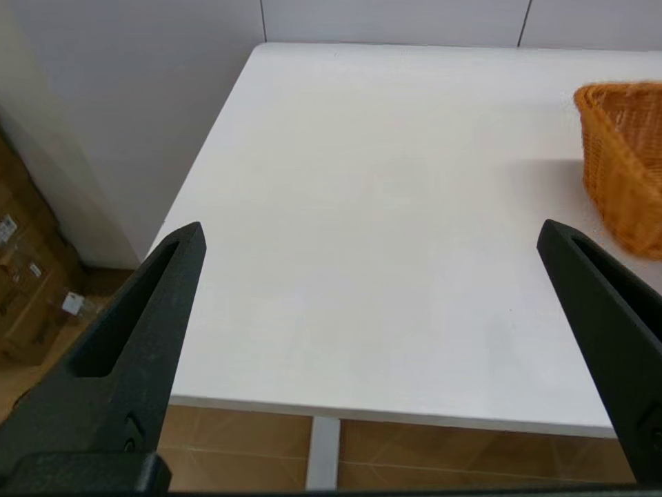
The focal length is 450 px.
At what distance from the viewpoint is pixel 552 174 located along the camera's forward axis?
0.48m

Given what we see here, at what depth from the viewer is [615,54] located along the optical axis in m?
0.67

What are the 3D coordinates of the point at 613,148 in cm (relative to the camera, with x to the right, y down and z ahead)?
(23.7, -8.4, 36.4)

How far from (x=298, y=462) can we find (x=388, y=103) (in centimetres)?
75.3

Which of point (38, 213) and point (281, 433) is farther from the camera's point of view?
point (38, 213)

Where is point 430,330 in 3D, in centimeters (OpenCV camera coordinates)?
(7.9, 6.4, 34.7)

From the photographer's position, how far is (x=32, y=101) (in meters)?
0.92

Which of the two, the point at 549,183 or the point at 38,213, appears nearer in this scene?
the point at 549,183

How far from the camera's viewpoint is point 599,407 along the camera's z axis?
0.30m

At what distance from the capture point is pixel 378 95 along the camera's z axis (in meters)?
0.60

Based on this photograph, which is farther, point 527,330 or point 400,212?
point 400,212

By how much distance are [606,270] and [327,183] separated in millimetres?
389

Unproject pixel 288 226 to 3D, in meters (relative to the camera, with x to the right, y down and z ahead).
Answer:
(-0.040, -0.021, 0.431)

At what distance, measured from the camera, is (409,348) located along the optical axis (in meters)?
0.34

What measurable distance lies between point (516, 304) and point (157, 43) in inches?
28.24

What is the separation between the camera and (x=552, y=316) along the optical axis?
13.84 inches

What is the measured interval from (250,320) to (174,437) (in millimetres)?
778

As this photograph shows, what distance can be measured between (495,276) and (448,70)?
38.8cm

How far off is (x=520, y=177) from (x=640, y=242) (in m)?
0.14

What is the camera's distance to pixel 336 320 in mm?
356

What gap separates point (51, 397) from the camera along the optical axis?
69mm

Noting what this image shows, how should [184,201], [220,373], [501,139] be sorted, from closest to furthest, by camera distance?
[220,373] < [184,201] < [501,139]

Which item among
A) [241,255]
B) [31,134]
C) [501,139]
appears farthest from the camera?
[31,134]
